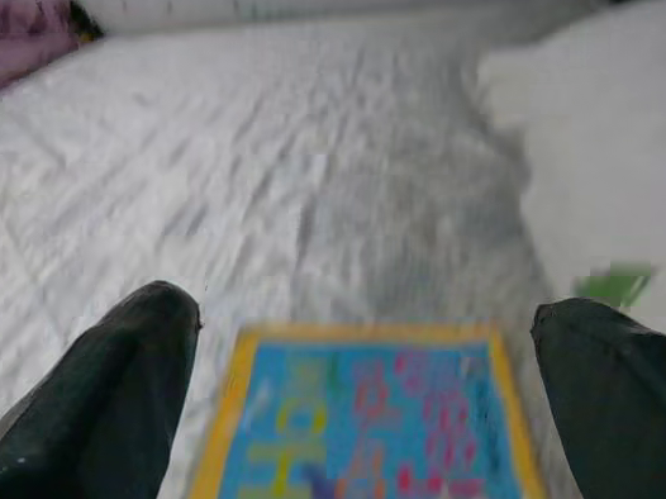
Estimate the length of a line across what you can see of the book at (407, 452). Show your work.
Physical size: about 19.2 cm
Endpoints: (204, 446), (532, 456)
Size in pixels = sqrt((532 - 204)^2 + (456 - 446)^2) = 328 px
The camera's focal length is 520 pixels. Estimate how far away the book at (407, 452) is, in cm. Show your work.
Depth = focal length * physical size / size in pixels = 520 * 19.2 / 328 = 30.4 cm
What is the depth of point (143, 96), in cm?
93.6
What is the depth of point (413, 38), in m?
1.045
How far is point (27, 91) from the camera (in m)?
1.084
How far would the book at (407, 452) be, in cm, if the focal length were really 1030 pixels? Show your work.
Depth = focal length * physical size / size in pixels = 1030 * 19.2 / 328 = 60.3 cm
